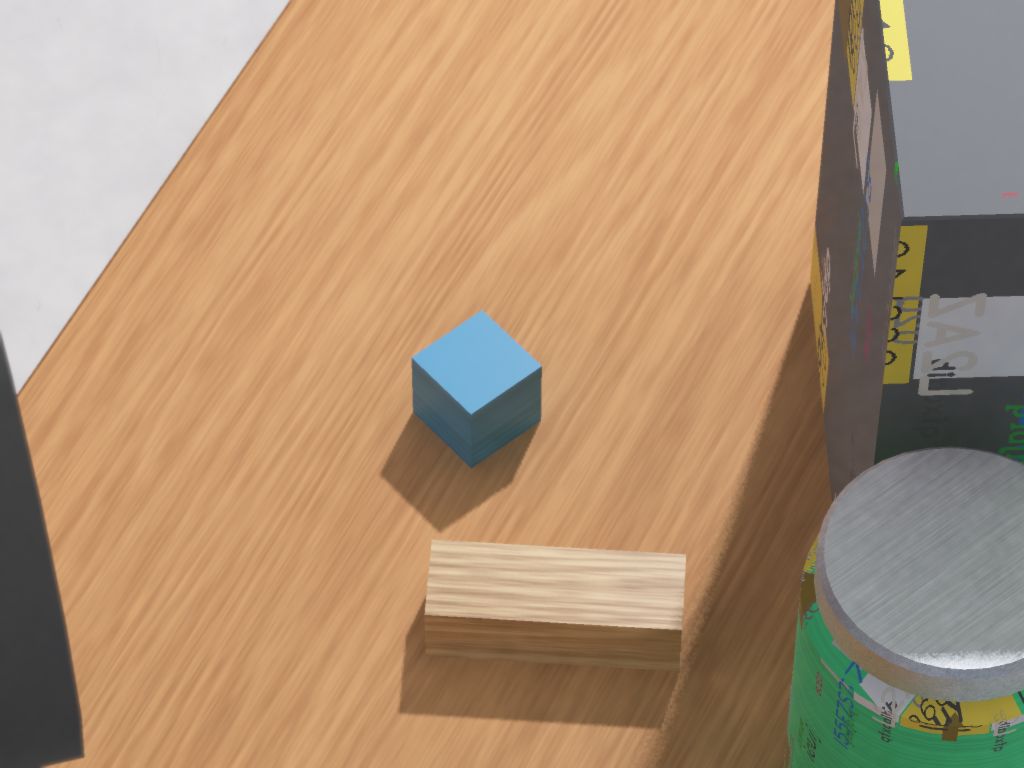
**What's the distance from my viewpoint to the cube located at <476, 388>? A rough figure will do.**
Approx. 1.4 m.

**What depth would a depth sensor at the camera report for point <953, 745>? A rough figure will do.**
Approx. 1.2 m.

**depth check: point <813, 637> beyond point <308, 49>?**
No.

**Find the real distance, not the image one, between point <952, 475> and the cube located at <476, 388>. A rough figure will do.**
Approx. 0.2 m.

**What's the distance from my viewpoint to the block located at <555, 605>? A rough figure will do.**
Approx. 1.4 m.

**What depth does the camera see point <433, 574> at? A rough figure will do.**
Approx. 1.4 m.

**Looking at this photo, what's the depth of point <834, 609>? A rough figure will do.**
Approx. 1.2 m.

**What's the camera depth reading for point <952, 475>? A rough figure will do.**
Approx. 1.2 m.

